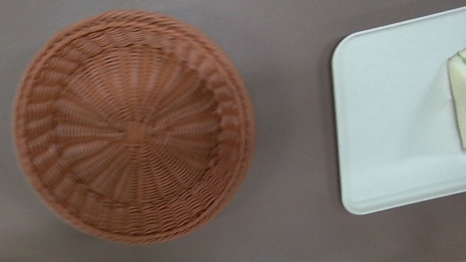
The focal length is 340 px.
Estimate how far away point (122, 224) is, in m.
0.479
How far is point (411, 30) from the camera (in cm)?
44.0
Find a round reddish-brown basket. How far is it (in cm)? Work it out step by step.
Location: (134, 116)
Edges: (49, 42), (217, 211)
Size in the image = sqrt((217 - 49)**2 + (211 - 42)**2) = 238 px
Real size ~ 28.8 cm
Depth = focal length * real size / size in the image = 340 * 28.8 / 238 = 41.1 cm
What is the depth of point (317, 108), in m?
0.472
